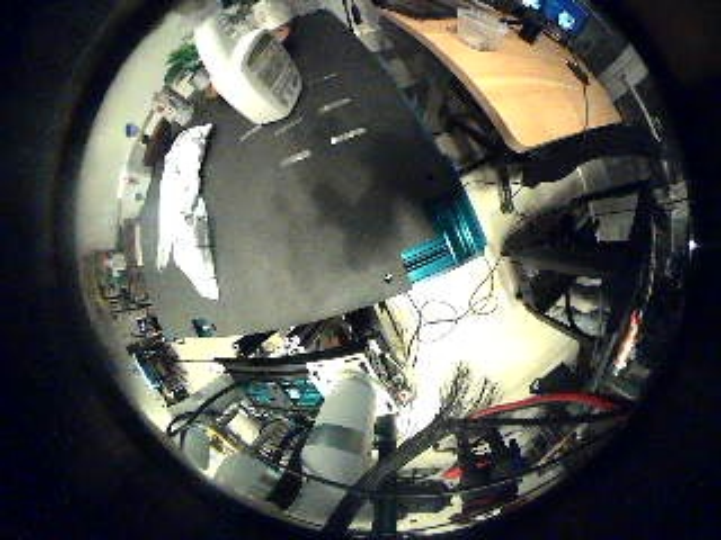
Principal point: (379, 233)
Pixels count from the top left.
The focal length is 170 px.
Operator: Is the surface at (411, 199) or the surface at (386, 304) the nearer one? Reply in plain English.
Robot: The surface at (411, 199) is closer.
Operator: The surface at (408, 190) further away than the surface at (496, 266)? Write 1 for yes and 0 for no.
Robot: 0
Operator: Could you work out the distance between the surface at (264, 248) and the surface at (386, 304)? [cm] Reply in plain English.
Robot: Looks like 93.6 cm.
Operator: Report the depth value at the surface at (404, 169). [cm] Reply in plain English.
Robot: Somewhere near 20.0 cm.
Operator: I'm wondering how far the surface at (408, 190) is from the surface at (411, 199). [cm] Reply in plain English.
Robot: approx 1.1 cm
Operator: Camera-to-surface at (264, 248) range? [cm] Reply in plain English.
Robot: It's roughly 20.2 cm from the lens.
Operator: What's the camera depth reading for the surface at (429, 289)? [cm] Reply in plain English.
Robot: Close to 102.7 cm.
